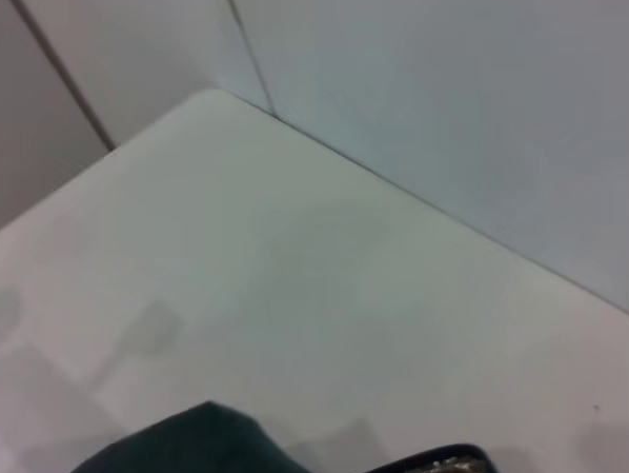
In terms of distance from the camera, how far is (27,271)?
615mm

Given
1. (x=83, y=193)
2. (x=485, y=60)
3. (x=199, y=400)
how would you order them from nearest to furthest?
(x=485, y=60)
(x=199, y=400)
(x=83, y=193)

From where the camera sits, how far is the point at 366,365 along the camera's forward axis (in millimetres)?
459

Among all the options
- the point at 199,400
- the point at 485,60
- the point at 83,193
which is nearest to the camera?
the point at 485,60

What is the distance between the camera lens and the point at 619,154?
1.073 feet

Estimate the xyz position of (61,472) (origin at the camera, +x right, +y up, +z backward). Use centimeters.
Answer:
(-18.3, -17.1, -46.8)

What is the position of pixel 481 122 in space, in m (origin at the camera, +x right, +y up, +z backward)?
(0.103, 0.070, -0.392)

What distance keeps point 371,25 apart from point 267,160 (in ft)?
0.819

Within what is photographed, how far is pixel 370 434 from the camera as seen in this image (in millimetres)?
426

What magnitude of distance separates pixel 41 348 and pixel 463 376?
0.352 m

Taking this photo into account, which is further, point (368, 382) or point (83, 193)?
point (83, 193)

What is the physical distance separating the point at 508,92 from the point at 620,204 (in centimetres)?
8.9

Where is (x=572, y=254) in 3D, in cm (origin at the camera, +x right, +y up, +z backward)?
(17.2, -1.2, -42.4)

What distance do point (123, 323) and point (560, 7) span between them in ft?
1.351

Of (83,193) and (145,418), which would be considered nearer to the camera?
(145,418)

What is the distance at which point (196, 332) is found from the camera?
1.699 feet

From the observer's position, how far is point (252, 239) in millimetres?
568

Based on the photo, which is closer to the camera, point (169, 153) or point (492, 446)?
point (492, 446)

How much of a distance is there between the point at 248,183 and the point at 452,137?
0.245m

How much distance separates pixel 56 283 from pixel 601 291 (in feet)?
1.511

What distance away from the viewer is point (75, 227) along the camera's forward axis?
2.097 ft

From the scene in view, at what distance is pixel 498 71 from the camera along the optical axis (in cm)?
34.7

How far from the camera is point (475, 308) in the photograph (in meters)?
0.463
